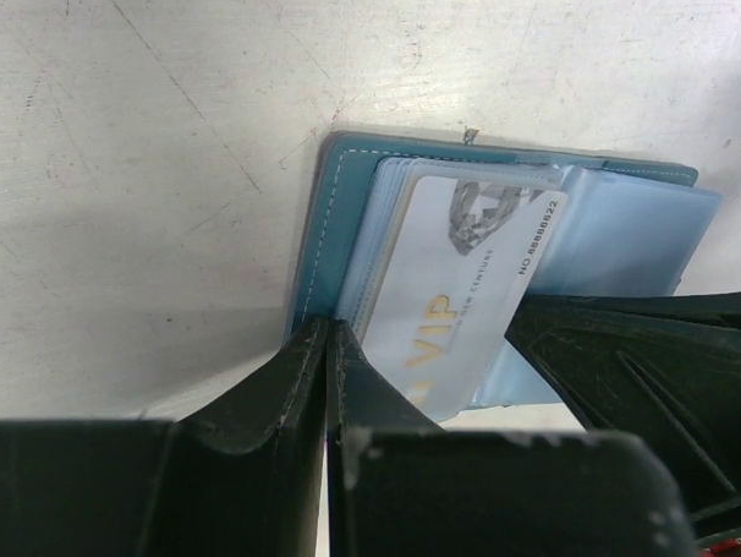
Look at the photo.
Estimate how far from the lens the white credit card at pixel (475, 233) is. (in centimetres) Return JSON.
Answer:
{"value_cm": 14.7}
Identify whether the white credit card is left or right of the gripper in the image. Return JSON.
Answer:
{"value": "right"}
